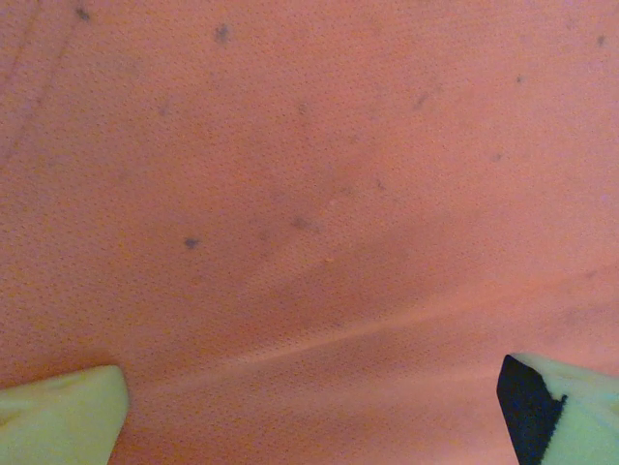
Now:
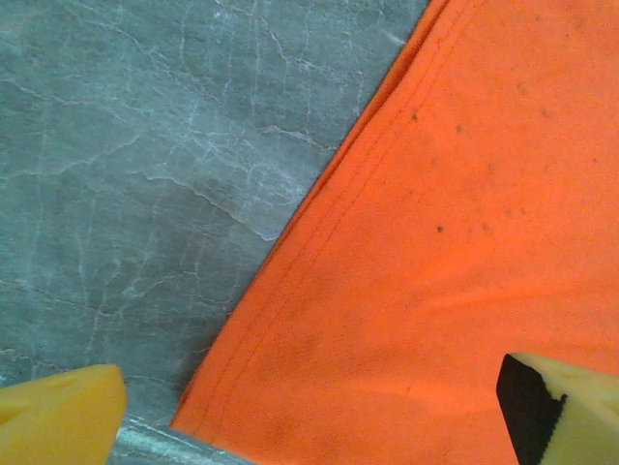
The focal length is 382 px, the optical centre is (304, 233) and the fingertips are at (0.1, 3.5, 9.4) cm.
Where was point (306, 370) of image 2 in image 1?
out of view
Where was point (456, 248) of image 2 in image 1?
[238, 271]
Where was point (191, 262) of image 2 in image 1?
out of view
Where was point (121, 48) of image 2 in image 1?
out of view
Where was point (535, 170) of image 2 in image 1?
[399, 111]
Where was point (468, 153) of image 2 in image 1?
[250, 83]
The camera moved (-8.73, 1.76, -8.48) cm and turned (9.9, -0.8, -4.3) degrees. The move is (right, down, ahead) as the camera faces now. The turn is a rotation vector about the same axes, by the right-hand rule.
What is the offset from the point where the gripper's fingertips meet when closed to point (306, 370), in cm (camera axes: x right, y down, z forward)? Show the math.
Match in image 1: out of view, so can't triangulate
Depth by eye ≈ 16.0 cm
Right of the camera = (x − centre x) × depth ÷ focal length = (306 − 304) × 16.0 ÷ 382 = 0.1 cm
Down from the camera = (y − centre y) × depth ÷ focal length = (370 − 233) × 16.0 ÷ 382 = 5.7 cm
Offset = (right, down, depth) − fingertips = (0.1, 5.7, 16.0) − (0.1, 3.5, 9.4) = (0.0, 2.2, 6.6) cm
Would the fingertips close on that exact spot? no
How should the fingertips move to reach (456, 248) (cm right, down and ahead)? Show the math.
Match in image 1: (238, 271)
Lens distortion: small
With the camera's turn undone = (238, 271) rotated by (-9.9, 0.8, 4.3) degrees = (236, 334)
Disparity in x = 236 − 456 = -220 px
Pixels from centre = 236 − 304 = -68 px
Depth = (focal length × move right − pixels from centre × move ahead) ÷ disparity = (382 × (-8.73) − (-68) × (-8.48)) ÷ (-220) = (-3334.86 − 576.64) ÷ (-220) = -3911.5 ÷ (-220) = 17.8 cm
Right of the camera = (x − centre x) × depth ÷ focal length = (456 − 304) × 17.8 ÷ 382 = 7.1 cm
Down from the camera = (y − centre y) × depth ÷ focal length = (248 − 233) × 17.8 ÷ 382 = 0.7 cm
Offset = (right, down, depth) − fingertips = (7.1, 0.7, 17.8) − (0.1, 3.5, 9.4) = (7.0, -2.8, 8.4) cm
Would the fingertips close on that exact spot? no
